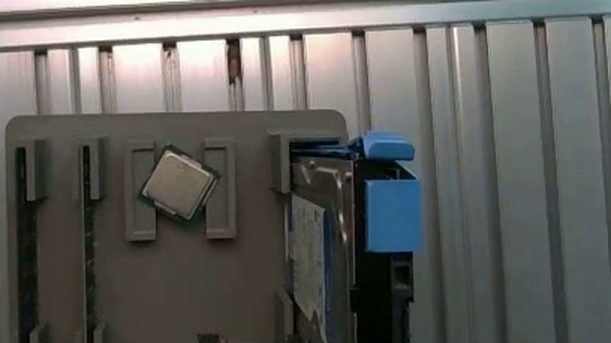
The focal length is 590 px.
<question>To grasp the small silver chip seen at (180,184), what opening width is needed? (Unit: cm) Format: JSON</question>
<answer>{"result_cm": 3.5}</answer>
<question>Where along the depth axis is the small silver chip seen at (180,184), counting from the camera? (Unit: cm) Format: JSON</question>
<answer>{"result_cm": 34.9}</answer>
